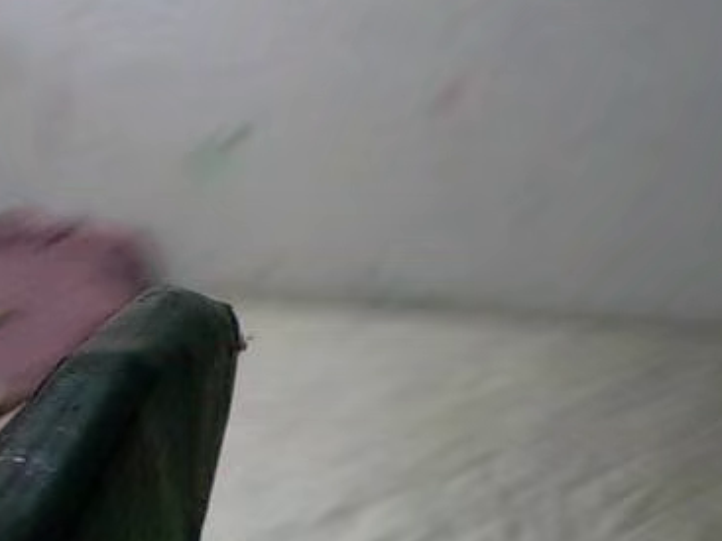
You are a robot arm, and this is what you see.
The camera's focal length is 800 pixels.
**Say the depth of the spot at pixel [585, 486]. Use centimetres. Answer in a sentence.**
The estimated depth of the spot at pixel [585, 486] from the camera is 88.3 centimetres.

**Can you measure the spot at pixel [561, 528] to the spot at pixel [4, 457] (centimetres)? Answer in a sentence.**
Taking depth into account, the spot at pixel [561, 528] and the spot at pixel [4, 457] are 82.8 centimetres apart.

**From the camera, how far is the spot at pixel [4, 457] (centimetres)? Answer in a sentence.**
The camera is separated from the spot at pixel [4, 457] by 6.4 centimetres.

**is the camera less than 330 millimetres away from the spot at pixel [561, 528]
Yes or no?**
No.

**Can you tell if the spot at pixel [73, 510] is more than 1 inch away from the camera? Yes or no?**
Yes.

